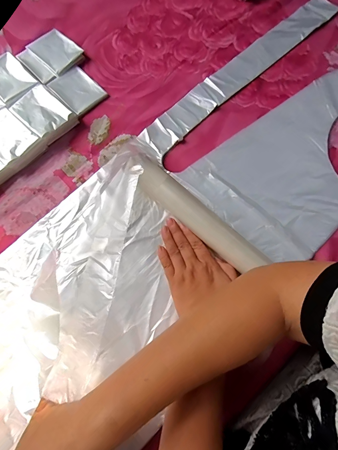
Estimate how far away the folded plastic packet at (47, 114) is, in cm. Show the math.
Endpoints: (26, 93), (65, 127)
Real size ≈ 8.2 cm
Size in the image = √((65 − 26)² + (127 − 93)²) = 52 px
Focal length ≈ 270 px
Depth = focal length × real size ÷ size in the image = 270 × 8.2 ÷ 52 = 42.6 cm
